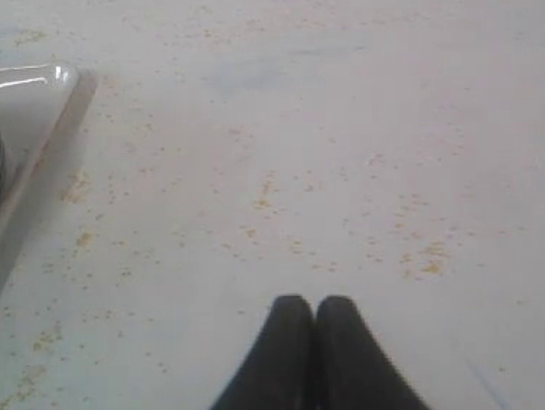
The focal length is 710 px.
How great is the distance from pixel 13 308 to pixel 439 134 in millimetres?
232

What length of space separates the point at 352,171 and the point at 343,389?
29.1 cm

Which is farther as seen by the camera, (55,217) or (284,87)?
(284,87)

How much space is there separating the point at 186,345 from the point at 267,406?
230 mm

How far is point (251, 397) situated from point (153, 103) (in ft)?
1.261

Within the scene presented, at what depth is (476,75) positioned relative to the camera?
418 mm

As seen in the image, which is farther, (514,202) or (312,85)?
(312,85)

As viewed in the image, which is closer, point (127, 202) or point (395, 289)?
point (395, 289)

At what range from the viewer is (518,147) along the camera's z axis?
36.5cm

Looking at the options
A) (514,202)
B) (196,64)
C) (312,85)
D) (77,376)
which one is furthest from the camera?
(196,64)

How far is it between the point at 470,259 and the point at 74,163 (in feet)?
0.767

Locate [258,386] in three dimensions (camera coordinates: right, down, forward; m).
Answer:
(-0.002, 0.022, 0.089)

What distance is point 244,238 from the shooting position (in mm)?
350

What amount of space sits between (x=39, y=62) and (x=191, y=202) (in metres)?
0.216

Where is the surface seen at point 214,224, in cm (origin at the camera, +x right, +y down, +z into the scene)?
(-2.9, 1.0, 36.2)

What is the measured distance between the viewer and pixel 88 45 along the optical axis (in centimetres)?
52.6

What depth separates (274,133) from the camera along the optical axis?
410 mm

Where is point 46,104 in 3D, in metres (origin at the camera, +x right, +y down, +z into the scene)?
(-0.148, -0.066, 0.472)

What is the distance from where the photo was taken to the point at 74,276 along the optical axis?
1.155 ft

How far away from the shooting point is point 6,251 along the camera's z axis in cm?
37.4

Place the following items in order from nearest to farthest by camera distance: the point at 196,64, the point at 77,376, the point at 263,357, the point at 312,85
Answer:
the point at 263,357 → the point at 77,376 → the point at 312,85 → the point at 196,64

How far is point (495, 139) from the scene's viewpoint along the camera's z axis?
37.3 centimetres

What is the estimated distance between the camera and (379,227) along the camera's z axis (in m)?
0.340
